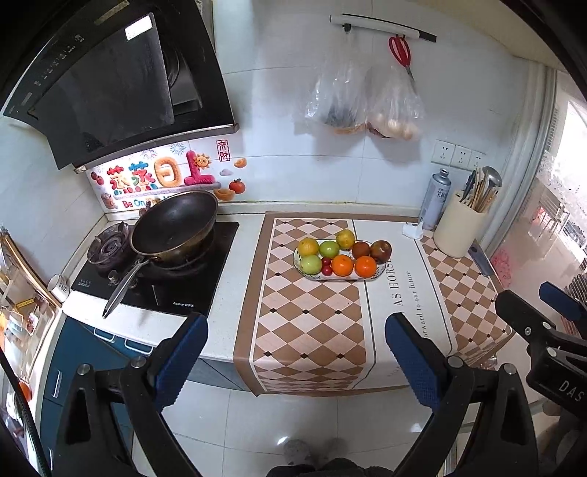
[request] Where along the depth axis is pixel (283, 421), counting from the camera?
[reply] roughly 92.8 centimetres
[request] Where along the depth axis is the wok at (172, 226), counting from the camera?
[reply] roughly 71.3 centimetres
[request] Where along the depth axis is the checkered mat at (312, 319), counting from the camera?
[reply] roughly 54.8 centimetres
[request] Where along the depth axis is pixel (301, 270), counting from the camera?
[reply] roughly 62.2 centimetres
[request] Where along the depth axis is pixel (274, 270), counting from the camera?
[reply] roughly 66.3 centimetres
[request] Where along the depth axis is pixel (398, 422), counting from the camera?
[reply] roughly 87.2 centimetres
